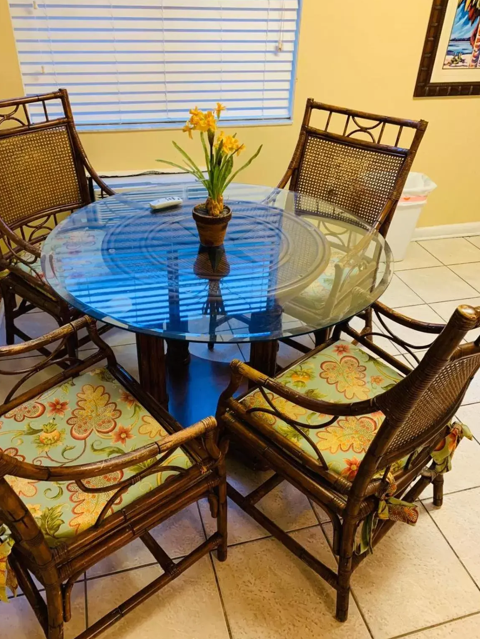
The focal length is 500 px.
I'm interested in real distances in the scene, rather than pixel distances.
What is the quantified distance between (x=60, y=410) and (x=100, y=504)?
1.03ft

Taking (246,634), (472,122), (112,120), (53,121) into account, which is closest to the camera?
(246,634)

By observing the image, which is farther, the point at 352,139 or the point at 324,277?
the point at 352,139

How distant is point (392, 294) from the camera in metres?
2.78

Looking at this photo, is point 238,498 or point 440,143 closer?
point 238,498

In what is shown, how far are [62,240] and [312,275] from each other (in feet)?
2.77

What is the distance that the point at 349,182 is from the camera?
216cm

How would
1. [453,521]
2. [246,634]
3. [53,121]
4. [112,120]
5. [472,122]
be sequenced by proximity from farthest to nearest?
[472,122], [112,120], [53,121], [453,521], [246,634]

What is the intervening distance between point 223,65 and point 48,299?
60.1 inches

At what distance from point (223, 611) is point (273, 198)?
1.48 metres

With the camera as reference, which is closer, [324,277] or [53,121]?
[324,277]

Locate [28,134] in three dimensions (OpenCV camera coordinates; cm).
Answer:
(-86, -76, 202)

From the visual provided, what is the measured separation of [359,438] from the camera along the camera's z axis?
1.30 metres

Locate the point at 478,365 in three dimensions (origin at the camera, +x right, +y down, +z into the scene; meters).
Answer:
(0.53, 0.10, 1.10)

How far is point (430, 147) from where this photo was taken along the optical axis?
3.10 metres

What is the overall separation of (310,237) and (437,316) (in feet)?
3.90

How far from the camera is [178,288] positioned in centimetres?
142

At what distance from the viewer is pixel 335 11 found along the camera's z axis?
8.21 ft

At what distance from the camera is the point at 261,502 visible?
1.66 meters

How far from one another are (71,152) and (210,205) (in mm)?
998

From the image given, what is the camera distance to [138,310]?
132 centimetres

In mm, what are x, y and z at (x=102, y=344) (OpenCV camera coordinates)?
(-413, 76, 1497)

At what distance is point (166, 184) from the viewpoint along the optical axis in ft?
7.16
